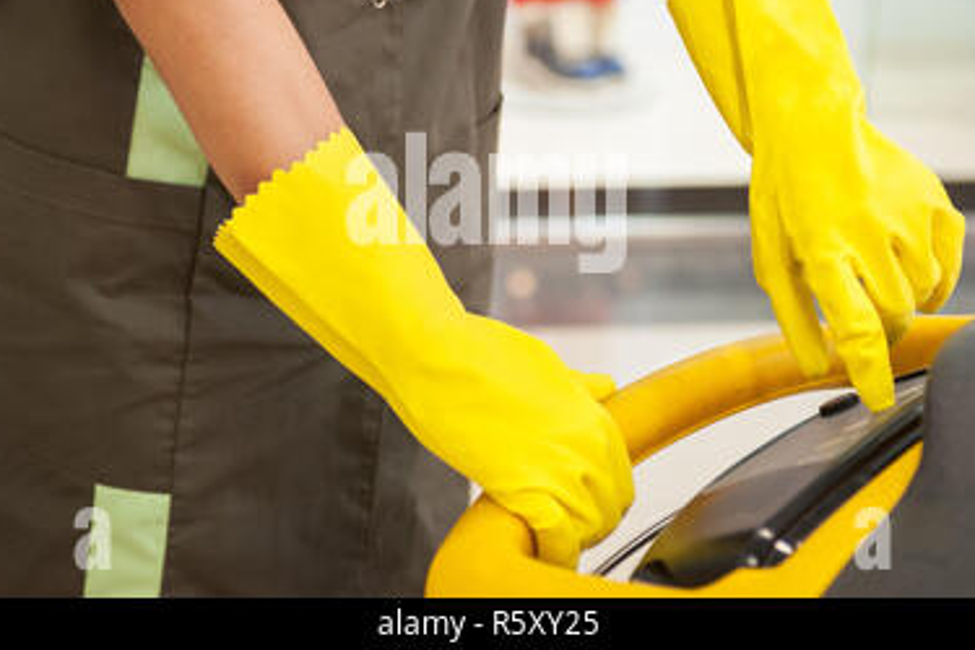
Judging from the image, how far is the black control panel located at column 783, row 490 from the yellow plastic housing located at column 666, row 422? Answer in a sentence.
The black control panel located at column 783, row 490 and the yellow plastic housing located at column 666, row 422 are 0.4 feet apart.

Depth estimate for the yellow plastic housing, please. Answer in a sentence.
The estimated depth of the yellow plastic housing from the camera is 4.2 feet.

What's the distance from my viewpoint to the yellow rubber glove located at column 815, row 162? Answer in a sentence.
In camera coordinates, the yellow rubber glove located at column 815, row 162 has a depth of 4.4 feet.

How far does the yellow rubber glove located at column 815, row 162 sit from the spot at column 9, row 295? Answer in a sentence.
From the spot at column 9, row 295 to the yellow rubber glove located at column 815, row 162 it is 1.8 feet.

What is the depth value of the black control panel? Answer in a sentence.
Seen from the camera, the black control panel lies at a depth of 3.9 feet.

